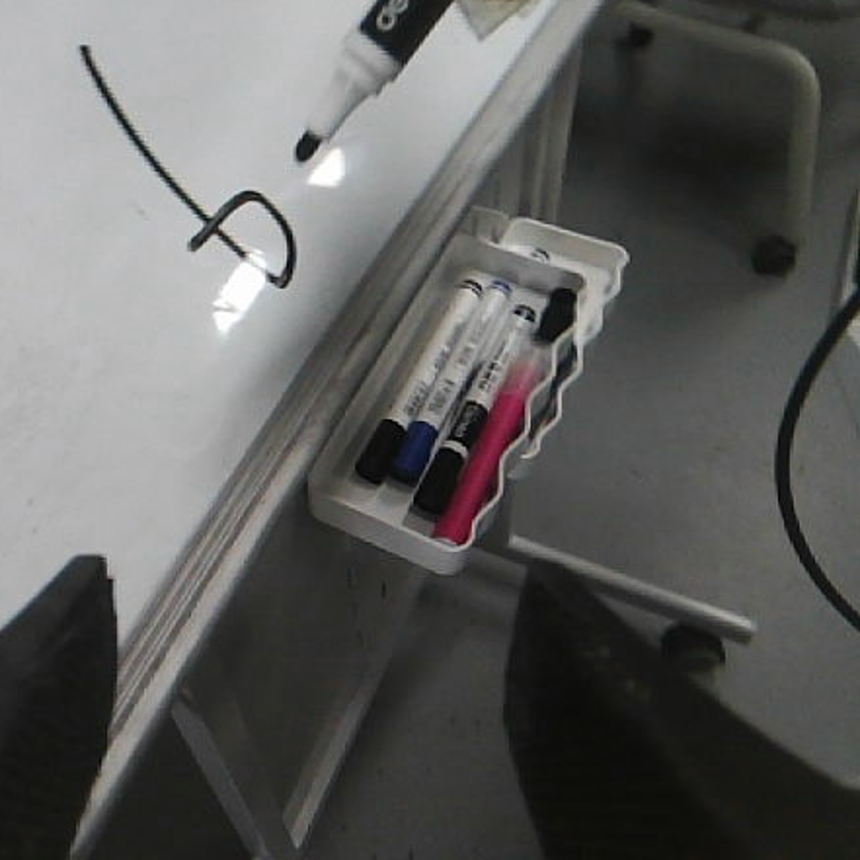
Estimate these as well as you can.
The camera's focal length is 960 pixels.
Looking at the image, is the white tray @ (470, 422) situated on the gripper's left or right?
[A] left [B] right
[B] right
How far in front of the tool tip does the white tray @ (470, 422) sit along the tool axis, ignoring sideways offset?
[A] 206 mm [B] 348 mm [C] 123 mm [D] 73 mm
[B] 348 mm
